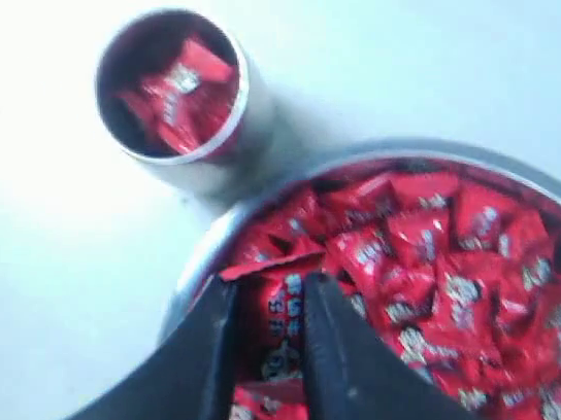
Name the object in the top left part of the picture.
A cylindrical cup or can
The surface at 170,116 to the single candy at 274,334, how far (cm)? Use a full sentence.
Measured point to point, the surface at 170,116 and the single candy at 274,334 are 13.4 cm apart.
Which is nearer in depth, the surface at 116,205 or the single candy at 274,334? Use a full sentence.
Between the surface at 116,205 and the single candy at 274,334, the lens is nearest to the single candy at 274,334.
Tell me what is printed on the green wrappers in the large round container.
The wrappers in the large round container are red, not green, and their pale printing is too blurry to read.
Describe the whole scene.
A dark gripper reaches in from the bottom edge over a large round container full of small red-wrapped packets that look like candies, with one packet between its fingers. A smaller cylindrical container holding more of the red packets stands nearby on a pale surface. The image is somewhat blurry, and the left side is brightly lit.
